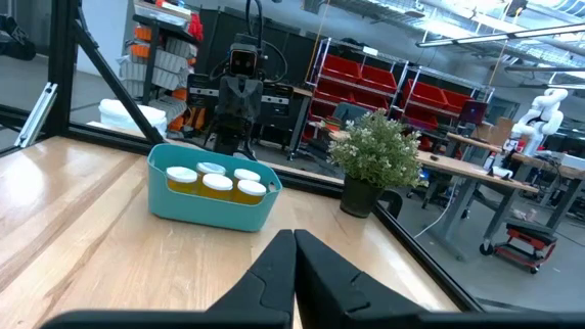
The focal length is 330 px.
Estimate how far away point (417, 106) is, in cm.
432.5
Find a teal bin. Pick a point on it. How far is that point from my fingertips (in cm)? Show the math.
Where the fingertips would meet: pixel (291, 241), depth: about 10.9 cm
Teal bin: pixel (172, 204), depth: about 46.9 cm
Forward = object depth - fingertip depth = 46.9 - 10.9 = 36.0 cm
Right of the fingertips: about -13.4 cm
Down from the fingertips: about 0.9 cm
Total distance = sqrt(forward^2 + right^2 + down^2) = sqrt(36.0^2 + (-13.4)^2 + 0.9^2) = 38.4 cm
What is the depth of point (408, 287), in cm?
48.2
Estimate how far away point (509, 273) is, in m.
2.784
